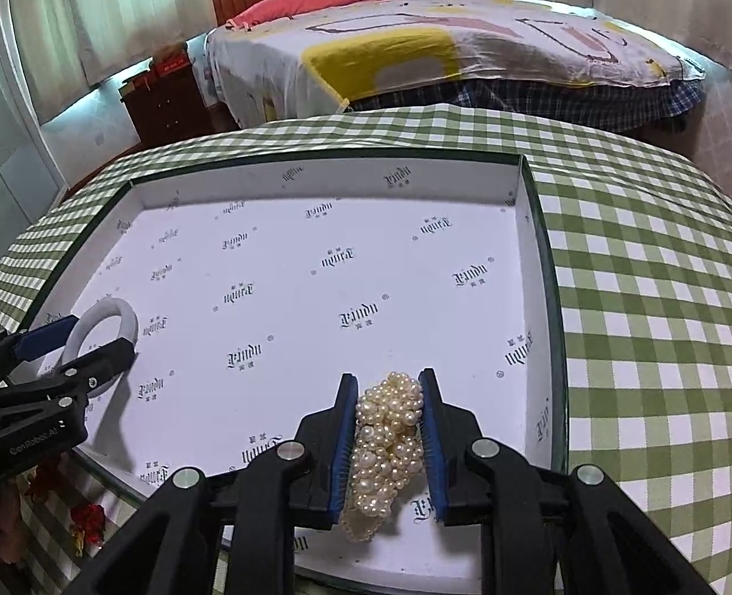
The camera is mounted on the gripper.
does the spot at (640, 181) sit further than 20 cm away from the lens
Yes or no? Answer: Yes
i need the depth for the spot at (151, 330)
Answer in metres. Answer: Approximately 0.183 m
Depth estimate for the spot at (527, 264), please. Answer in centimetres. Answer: Approximately 16.0 cm
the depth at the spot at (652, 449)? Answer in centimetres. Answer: Approximately 10.1 cm
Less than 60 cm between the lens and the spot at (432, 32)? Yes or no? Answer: Yes
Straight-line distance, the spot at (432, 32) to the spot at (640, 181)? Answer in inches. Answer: Approximately 13.4 in
